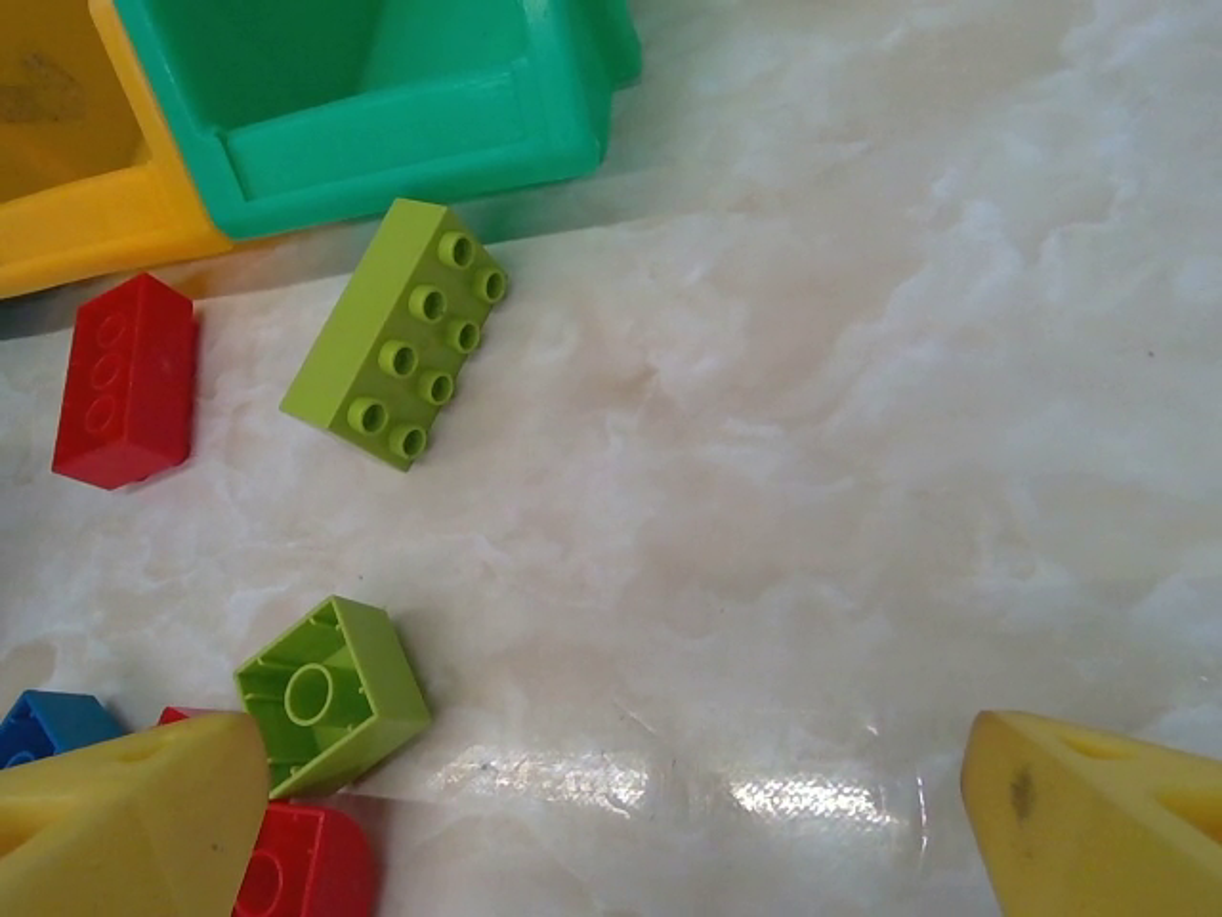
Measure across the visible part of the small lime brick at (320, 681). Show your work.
Physical span ≈ 3.7 cm
Endpoints: (296, 624), (361, 775)
Span in the image = √((361 − 296)² + (775 − 624)²) = 164 px
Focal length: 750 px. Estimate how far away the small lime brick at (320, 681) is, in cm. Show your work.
Depth = focal length × physical span ÷ span in the image = 750 × 3.7 ÷ 164 = 16.9 cm
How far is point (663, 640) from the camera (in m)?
0.161
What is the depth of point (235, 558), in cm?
21.7
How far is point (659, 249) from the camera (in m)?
0.198
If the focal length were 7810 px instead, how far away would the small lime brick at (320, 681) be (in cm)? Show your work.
Depth = focal length × physical span ÷ span in the image = 7810 × 3.7 ÷ 164 = 176.2 cm
